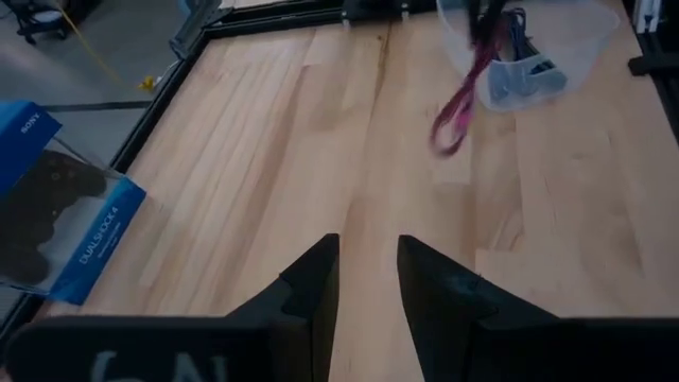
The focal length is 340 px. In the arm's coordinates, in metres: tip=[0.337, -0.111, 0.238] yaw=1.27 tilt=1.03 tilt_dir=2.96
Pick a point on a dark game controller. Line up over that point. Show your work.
Dark game controller: at (62, 179)
Spot straight below the gripper: below the picture
Offset right in the picture ≈ -0.375 m
Offset up in the picture ≈ 0.208 m
Picture right, in the arm's axes = (cos(yaw), sin(yaw)) = (cos(1.27), sin(1.27)) = (0.296, 0.955)
Picture up, in the arm's axes = (-sin(yaw), cos(yaw)) = (-0.955, 0.296)
Move = offset right * picture right + offset up * picture up = -0.375 * (0.296, 0.955) + 0.208 * (-0.955, 0.296) = (-0.310, -0.297) m
Goal = tip + move = (0.337, -0.111) + (-0.310, -0.297) = (0.027, -0.408) m
Distance to move = sqrt((-0.310)^2 + (-0.297)^2) = 0.429 m
Lined up already (within 0.02 m)? 0.429 >= 0.02, so no
